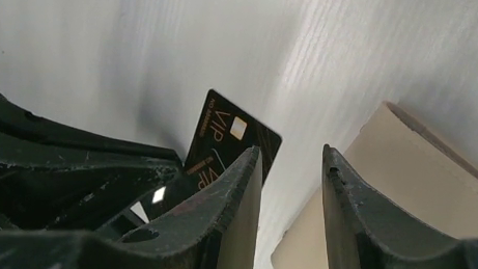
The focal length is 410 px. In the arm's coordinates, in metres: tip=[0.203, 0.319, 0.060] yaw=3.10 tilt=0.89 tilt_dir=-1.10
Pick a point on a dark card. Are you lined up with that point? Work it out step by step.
Dark card: pixel (226, 129)
Going straight down, the gripper lands at: (343, 134)
Gap right in the image ≈ -0.070 m
Gap up in the image ≈ -0.005 m
Image right, in the arm's axes = (cos(yaw), sin(yaw)) = (cos(3.10), sin(3.10)) = (-0.999, 0.042)
Image up, in the arm's axes = (-sin(yaw), cos(yaw)) = (-0.042, -0.999)
Move = gap right · image right + gap up · image up = -0.070 · (-0.999, 0.042) + (-0.005) · (-0.042, -0.999) = (0.070, 0.002) m
Target = tip + move = (0.203, 0.319) + (0.070, 0.002) = (0.273, 0.321) m
Length of the move = √(0.070² + 0.002²) = 0.070 m
Lined up (within 0.02 m)? 0.070 ≥ 0.02, so no
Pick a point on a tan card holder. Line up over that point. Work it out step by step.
Tan card holder: pixel (395, 154)
Going straight down, the gripper lands at: (343, 134)
Gap right in the image ≈ 0.029 m
Gap up in the image ≈ -0.002 m
Image right, in the arm's axes = (cos(yaw), sin(yaw)) = (cos(3.10), sin(3.10)) = (-0.999, 0.042)
Image up, in the arm's axes = (-sin(yaw), cos(yaw)) = (-0.042, -0.999)
Move = gap right · image right + gap up · image up = 0.029 · (-0.999, 0.042) + (-0.002) · (-0.042, -0.999) = (-0.029, 0.003) m
Target = tip + move = (0.203, 0.319) + (-0.029, 0.003) = (0.174, 0.322) m
Length of the move = √((-0.029)² + 0.003²) = 0.029 m
Lined up before the move (within 0.02 m)? 0.029 ≥ 0.02, so no
